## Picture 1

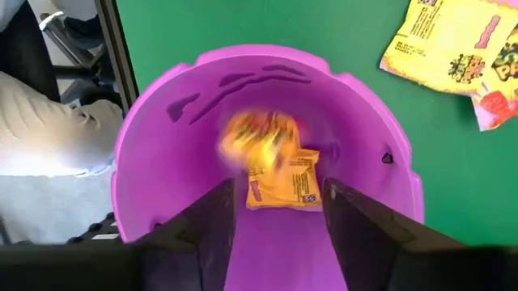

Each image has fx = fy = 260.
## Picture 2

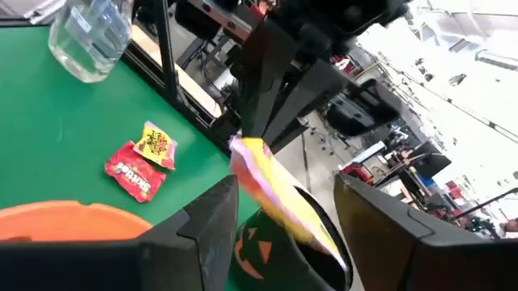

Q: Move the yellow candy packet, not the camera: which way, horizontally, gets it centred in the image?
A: right
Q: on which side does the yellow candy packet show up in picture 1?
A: right
